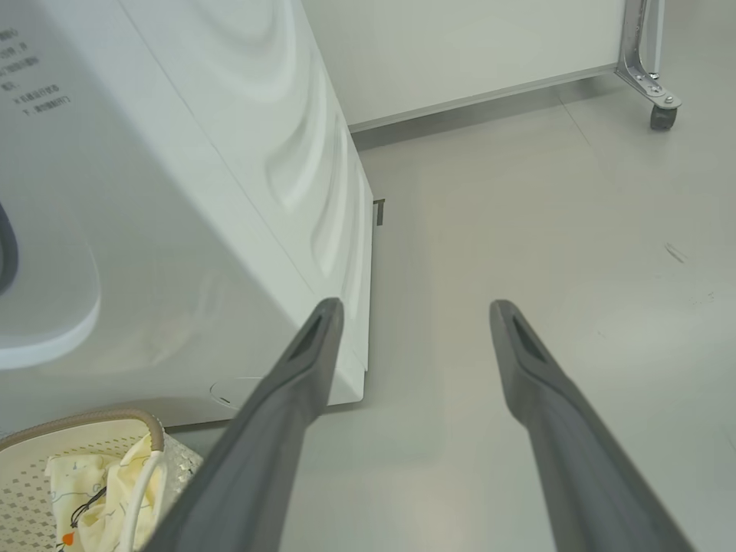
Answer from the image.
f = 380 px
What distance separates the wheeled metal leg seen at (651, 84) from the camera (cm)?
=> approximately 64.7cm
Between the pale panel seen at (464, 47) and the washing machine seen at (165, 191), which is further from where the shot was taken?
=> the pale panel
How much distance separates the camera from the spot at pixel (250, 185) (cm)?
=> approximately 28.9cm
Work out which of the spot at pixel (330, 102) and the spot at pixel (658, 442) is closer to the camera.
=> the spot at pixel (658, 442)
In terms of distance from the camera, does the spot at pixel (320, 280) exceed the spot at pixel (365, 28)? (yes/no)
=> no
What's the distance to the spot at pixel (376, 293) from the camera position (cm)?
=> approximately 58.5cm
How far apart, point to point, are the spot at pixel (365, 28) and the washing machine seen at (165, 191) (cm)?
=> approximately 58.0cm
I'm wondering how far the spot at pixel (658, 442) is from the pale panel seen at (464, 47). In cm, please.
=> approximately 67.8cm
